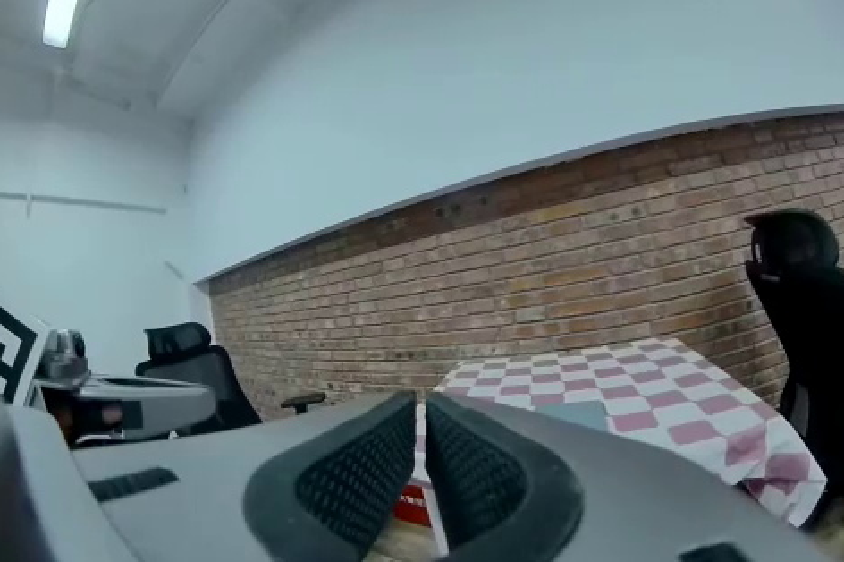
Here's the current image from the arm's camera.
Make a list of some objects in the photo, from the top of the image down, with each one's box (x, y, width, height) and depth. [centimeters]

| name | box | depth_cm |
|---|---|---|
| black office chair | [136, 322, 189, 111] | 101.4 |
| light blue cloth | [536, 401, 72, 32] | 45.9 |

